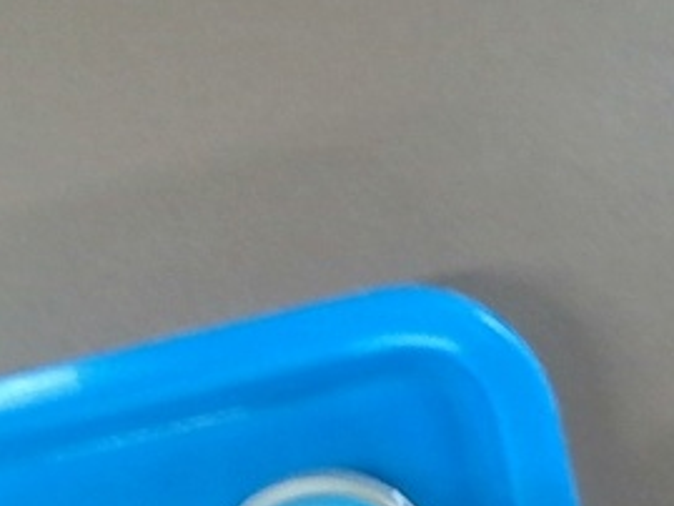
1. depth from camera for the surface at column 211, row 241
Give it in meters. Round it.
The surface at column 211, row 241 sits about 0.27m away.
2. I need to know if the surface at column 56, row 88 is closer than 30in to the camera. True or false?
true
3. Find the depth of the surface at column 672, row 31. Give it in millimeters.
It's about 252mm away.
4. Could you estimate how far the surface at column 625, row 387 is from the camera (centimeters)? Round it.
Around 25cm.
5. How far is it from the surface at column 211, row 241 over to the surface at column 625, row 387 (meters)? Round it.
The distance is about 0.12m.
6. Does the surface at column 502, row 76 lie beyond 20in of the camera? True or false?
false
